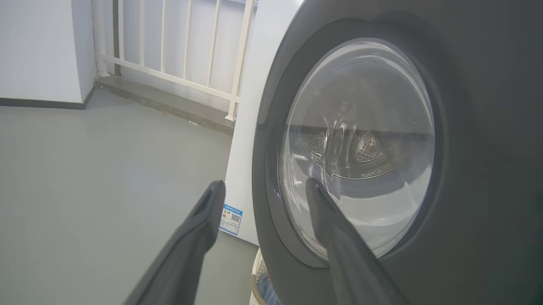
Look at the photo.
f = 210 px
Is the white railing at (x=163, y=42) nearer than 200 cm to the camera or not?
yes
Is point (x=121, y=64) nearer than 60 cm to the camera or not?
no
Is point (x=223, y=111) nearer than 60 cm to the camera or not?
no
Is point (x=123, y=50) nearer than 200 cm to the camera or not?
yes
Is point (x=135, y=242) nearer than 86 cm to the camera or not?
yes
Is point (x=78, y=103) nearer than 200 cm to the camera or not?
yes
